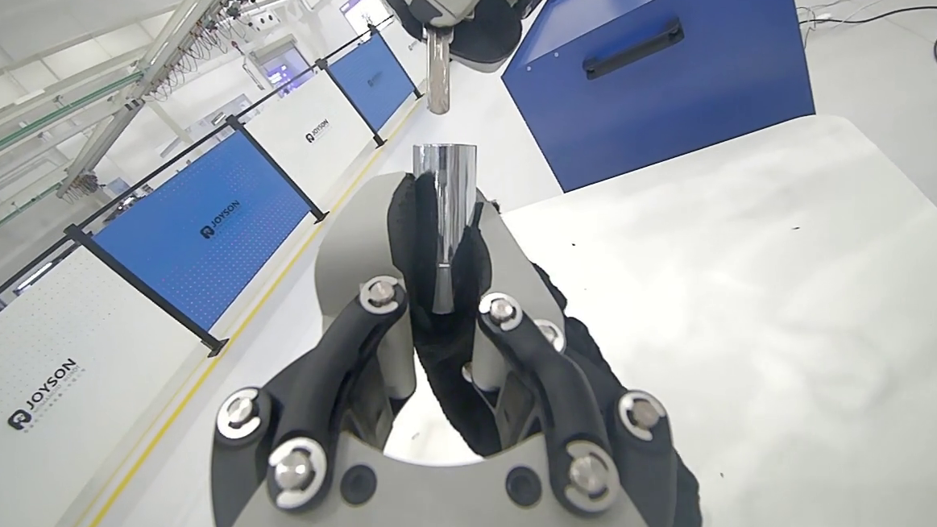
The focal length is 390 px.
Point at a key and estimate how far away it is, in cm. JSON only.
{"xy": [437, 76], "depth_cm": 12.7}
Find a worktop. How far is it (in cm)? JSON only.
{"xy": [760, 305], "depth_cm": 34.8}
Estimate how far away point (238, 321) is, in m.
2.877
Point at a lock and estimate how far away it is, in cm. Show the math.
Location: (441, 192)
Edges: (444, 143), (447, 312)
Size in pixels = √((447 − 444)² + (312 − 143)²) = 169 px
True size ≈ 5.0 cm
Depth = focal length × true size ÷ size in pixels = 390 × 5.0 ÷ 169 = 11.5 cm
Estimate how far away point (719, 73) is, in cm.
54.7
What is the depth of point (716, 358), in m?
0.336
